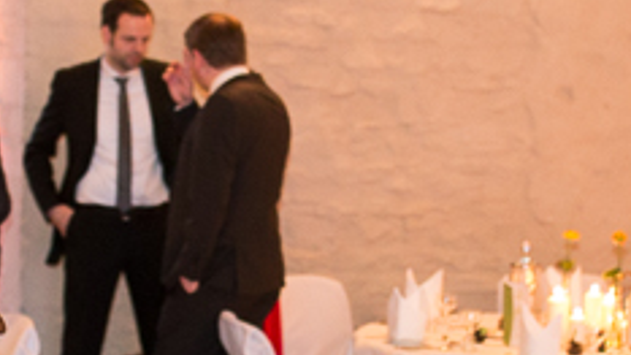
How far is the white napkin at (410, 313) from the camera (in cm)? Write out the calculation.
Opposite edges: (417, 287), (417, 346)
Actual span ≈ 20.0 cm
Span in the image = 346 − 287 = 59 px
Focal length ≈ 1600 px
Depth = focal length × actual span ÷ span in the image = 1600 × 20.0 ÷ 59 = 542.4 cm
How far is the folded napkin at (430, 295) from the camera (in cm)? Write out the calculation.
Opposite edges: (434, 272), (433, 319)
Actual span ≈ 16.4 cm
Span in the image = √((434 − 433)² + (319 − 272)²) = 47 px
Depth = focal length × actual span ÷ span in the image = 1600 × 16.4 ÷ 47 = 558.3 cm
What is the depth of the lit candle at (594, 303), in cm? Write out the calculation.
Opposite edges: (596, 282), (594, 330)
Actual span ≈ 16.4 cm
Span in the image = √((596 − 594)² + (330 − 282)²) = 48 px
Depth = focal length × actual span ÷ span in the image = 1600 × 16.4 ÷ 48 = 546.7 cm
